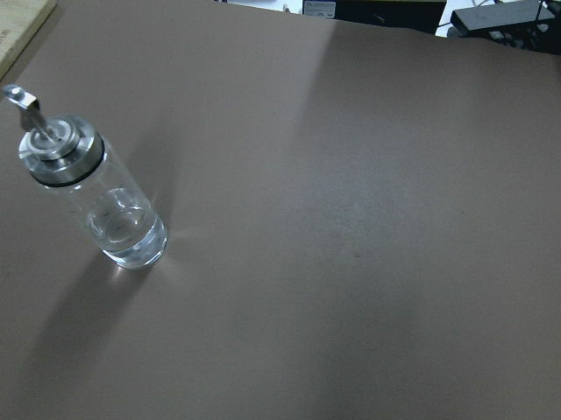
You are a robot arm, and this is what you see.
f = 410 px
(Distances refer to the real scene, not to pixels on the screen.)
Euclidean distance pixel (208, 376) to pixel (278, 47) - 16.3 inches
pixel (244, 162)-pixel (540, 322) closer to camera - pixel (540, 322)
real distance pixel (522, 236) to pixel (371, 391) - 8.7 inches
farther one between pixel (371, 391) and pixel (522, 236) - pixel (522, 236)
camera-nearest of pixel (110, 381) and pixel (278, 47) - pixel (110, 381)
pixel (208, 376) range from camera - 14.1 inches
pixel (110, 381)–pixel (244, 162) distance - 10.0 inches
